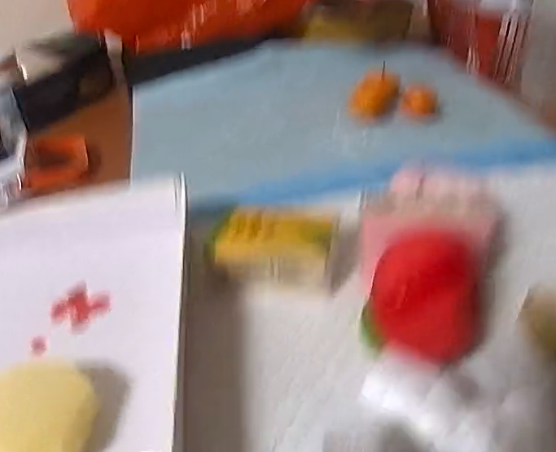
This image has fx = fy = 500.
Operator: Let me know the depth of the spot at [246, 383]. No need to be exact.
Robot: approx. 24 centimeters
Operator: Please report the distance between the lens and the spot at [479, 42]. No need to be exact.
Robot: approx. 52 centimeters
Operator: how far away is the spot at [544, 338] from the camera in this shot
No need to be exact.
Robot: approx. 23 centimeters
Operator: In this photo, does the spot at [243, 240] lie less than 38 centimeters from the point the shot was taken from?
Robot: yes
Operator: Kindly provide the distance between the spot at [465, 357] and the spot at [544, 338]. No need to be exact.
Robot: approx. 4 centimeters
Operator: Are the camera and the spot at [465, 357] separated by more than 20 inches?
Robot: no
